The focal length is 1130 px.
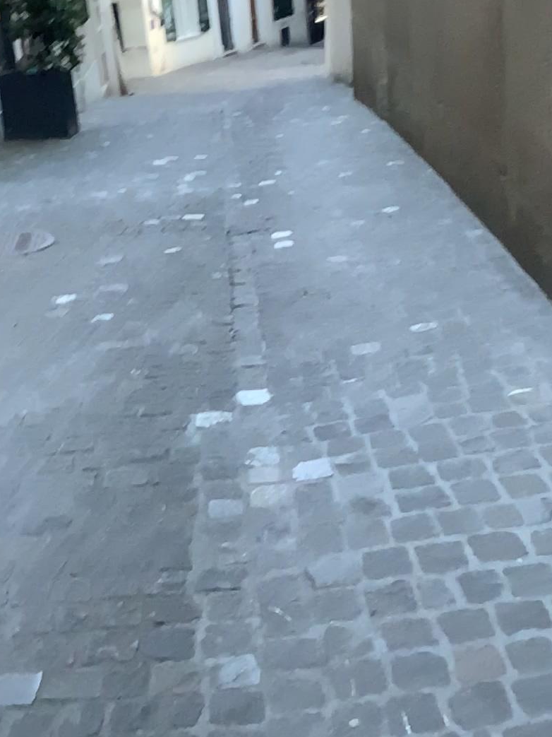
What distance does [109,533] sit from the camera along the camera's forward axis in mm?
2594

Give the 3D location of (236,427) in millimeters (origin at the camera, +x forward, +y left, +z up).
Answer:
(3117, 109, -161)

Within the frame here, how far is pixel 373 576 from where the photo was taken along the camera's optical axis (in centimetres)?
234

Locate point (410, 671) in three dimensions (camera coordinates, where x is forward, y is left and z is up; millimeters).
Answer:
(2022, -239, -533)

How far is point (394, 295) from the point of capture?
4.07 m

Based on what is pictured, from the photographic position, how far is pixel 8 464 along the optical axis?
2.97 metres

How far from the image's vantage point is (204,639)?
7.16 feet

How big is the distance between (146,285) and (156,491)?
6.05ft

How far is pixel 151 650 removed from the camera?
84.8 inches

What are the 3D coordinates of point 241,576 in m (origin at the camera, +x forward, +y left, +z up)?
(2.39, 0.07, -0.43)

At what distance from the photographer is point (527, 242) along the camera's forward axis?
433 centimetres

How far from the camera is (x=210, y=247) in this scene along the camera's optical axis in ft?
16.2

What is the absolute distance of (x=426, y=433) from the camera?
2946 mm
